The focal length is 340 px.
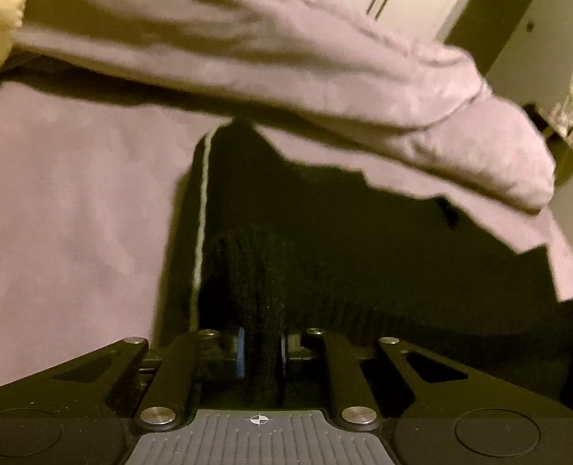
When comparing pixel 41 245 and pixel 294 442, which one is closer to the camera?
pixel 294 442

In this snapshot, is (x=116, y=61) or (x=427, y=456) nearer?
(x=427, y=456)

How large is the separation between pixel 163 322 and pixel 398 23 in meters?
2.078

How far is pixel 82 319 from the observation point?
0.183 metres

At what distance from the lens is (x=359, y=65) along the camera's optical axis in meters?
0.428

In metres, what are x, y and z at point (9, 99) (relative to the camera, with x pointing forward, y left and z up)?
(0.269, 0.301, 0.152)

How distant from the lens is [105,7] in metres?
0.272

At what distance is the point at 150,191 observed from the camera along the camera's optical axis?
275mm

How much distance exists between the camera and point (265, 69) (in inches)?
14.98

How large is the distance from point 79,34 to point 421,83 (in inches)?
19.99

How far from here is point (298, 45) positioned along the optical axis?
1.233 ft

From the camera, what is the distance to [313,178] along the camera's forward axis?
0.345 metres

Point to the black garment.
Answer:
(348,243)

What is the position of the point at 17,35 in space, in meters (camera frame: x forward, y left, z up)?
(0.248, 0.290, 0.225)

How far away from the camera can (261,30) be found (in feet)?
1.148

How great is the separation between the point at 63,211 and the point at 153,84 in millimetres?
229

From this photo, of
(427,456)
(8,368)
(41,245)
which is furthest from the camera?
(41,245)

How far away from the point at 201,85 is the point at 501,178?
1.757ft
